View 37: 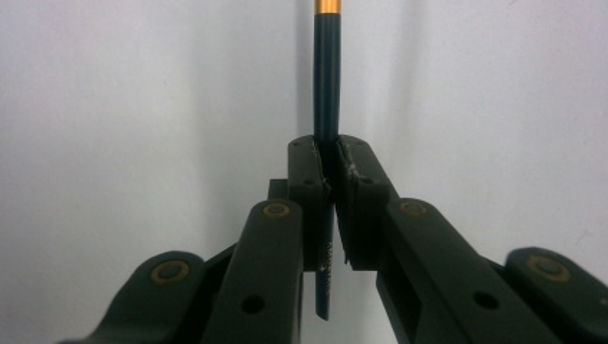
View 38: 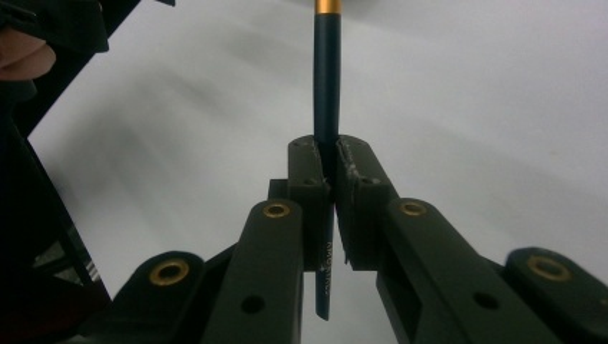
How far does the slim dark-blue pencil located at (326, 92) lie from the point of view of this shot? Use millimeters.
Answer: 98mm
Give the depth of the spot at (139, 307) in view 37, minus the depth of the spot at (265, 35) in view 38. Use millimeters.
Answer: -225mm
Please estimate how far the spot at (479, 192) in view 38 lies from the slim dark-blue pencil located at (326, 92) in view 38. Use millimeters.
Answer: 103mm
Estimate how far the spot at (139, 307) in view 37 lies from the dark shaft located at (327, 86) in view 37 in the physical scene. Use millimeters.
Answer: 78mm
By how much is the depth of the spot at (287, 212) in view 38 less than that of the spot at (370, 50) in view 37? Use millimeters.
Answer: 64mm
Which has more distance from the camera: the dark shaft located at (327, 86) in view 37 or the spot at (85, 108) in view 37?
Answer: the spot at (85, 108) in view 37
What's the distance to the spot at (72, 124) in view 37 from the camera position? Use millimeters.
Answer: 157mm
